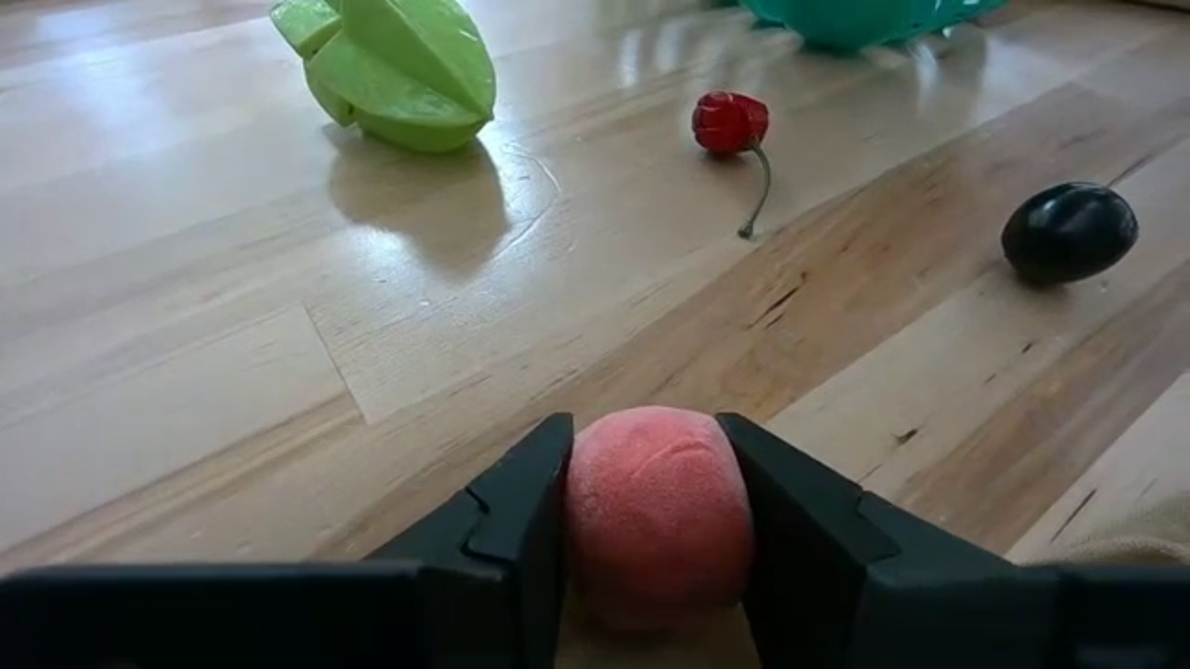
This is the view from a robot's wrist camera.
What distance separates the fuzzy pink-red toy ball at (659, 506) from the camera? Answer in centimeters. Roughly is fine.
Estimated at 8 centimeters.
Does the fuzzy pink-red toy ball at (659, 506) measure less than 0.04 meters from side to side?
yes
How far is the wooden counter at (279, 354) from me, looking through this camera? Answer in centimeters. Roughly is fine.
Somewhere near 13 centimeters.
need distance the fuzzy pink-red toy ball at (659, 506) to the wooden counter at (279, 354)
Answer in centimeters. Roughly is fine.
The distance is about 10 centimeters.
